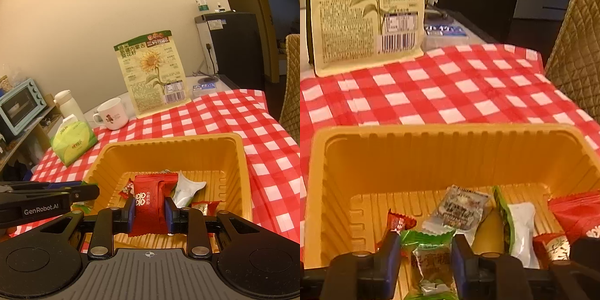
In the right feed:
Please report the distance between the lens and the spot at pixel (488,4).
The depth is 96.6 cm.
distance from the orange plastic tray at (392,155) to the silver packet at (461,209)?
Roughly 8.0 cm in a straight line.
Give the depth of the silver packet at (461,209) relative to the camera.
Approximately 27.7 cm.
